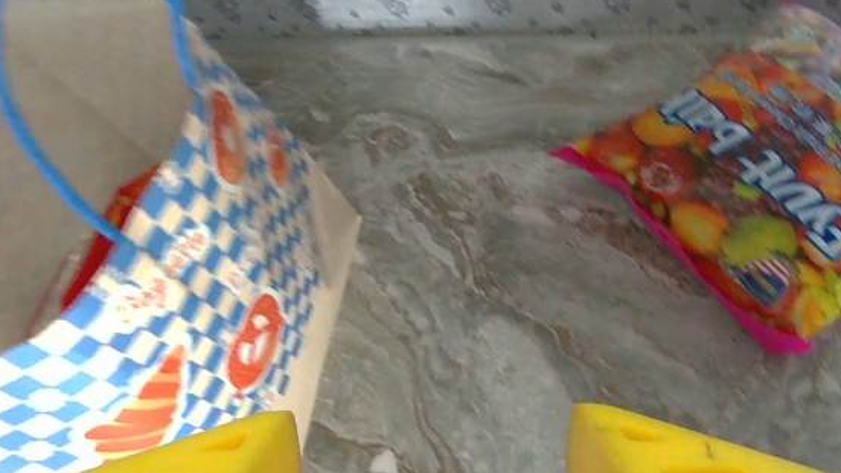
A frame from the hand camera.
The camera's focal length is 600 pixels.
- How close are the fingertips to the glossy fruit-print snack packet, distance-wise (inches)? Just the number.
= 14.2
